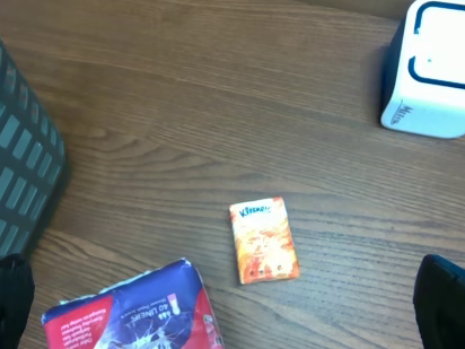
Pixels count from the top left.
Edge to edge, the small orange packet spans 2 in.
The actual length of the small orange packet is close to 3 in.
